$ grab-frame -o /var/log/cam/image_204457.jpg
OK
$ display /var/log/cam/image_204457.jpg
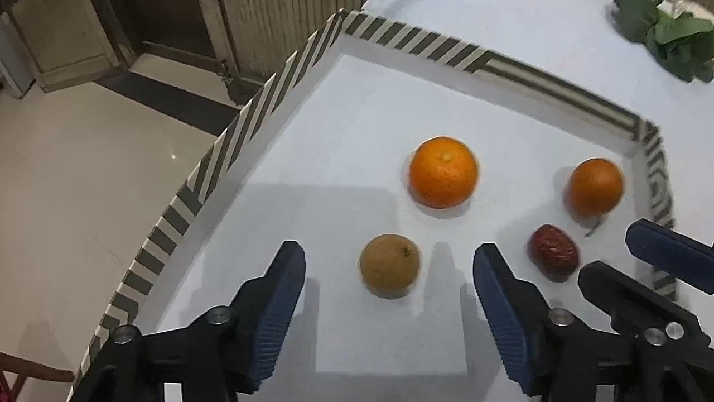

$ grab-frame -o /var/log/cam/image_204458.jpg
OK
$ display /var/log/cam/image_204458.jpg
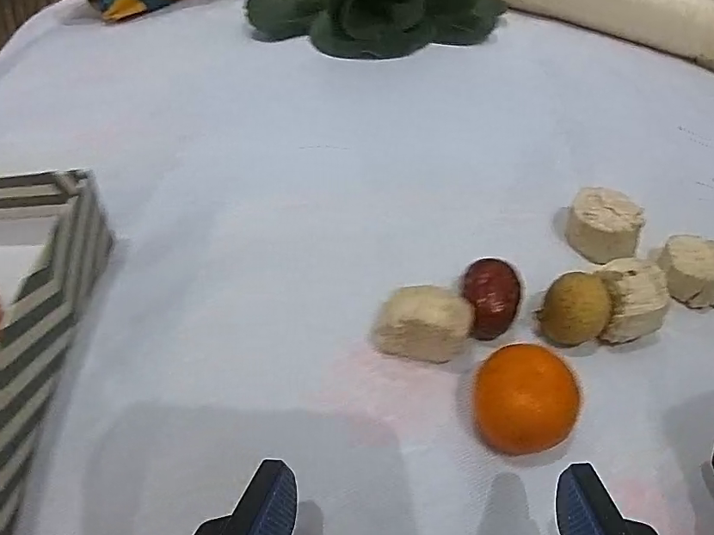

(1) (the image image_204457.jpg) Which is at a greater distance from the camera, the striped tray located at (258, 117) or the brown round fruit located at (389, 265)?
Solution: the striped tray
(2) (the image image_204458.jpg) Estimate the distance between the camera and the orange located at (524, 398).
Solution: 14.0 cm
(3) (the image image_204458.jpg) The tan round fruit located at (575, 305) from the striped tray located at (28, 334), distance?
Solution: 17.2 cm
